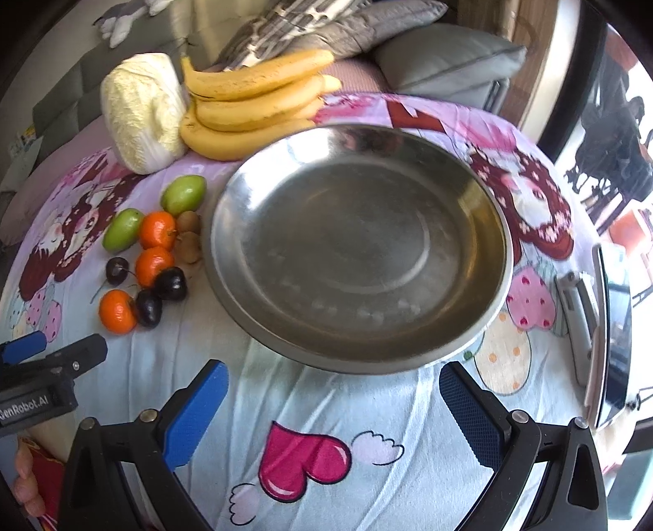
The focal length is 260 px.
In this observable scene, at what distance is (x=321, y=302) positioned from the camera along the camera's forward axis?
0.17 meters

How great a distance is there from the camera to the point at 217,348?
0.491ft

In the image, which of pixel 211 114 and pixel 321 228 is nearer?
pixel 321 228

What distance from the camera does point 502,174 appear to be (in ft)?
0.77

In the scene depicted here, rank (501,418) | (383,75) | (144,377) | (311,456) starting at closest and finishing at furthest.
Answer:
(501,418), (311,456), (144,377), (383,75)

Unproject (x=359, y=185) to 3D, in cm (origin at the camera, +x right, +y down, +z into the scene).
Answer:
(3.0, -7.4, 22.8)

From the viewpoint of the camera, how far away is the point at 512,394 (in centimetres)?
12.1

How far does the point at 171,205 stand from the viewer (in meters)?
0.20

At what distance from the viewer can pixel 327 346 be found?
0.14 meters

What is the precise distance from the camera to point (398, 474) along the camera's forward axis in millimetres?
103

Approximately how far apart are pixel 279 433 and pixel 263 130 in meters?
0.29

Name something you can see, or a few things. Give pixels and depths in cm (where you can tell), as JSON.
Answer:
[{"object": "empty steel plate", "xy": [360, 252], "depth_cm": 19.0}, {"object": "napa cabbage", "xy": [140, 110]}, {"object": "stand", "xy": [581, 333]}]

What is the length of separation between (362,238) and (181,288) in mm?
143

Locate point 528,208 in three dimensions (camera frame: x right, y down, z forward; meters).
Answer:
(0.216, -0.067, 0.206)

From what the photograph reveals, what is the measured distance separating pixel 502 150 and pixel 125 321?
1.534 ft

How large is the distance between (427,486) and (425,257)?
0.16 meters

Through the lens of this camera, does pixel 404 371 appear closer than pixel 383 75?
Yes

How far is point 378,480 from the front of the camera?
0.333 feet
